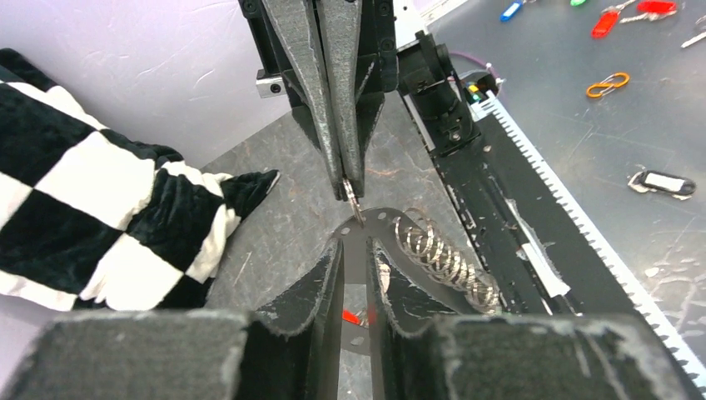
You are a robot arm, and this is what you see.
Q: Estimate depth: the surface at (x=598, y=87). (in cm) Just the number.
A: 48.7
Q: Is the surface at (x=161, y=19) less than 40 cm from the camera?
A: no
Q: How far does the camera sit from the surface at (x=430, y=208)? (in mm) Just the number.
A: 527
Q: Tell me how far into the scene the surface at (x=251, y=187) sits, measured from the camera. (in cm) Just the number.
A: 73.8
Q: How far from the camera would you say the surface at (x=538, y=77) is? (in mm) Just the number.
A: 548
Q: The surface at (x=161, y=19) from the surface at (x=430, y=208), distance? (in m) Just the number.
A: 0.641
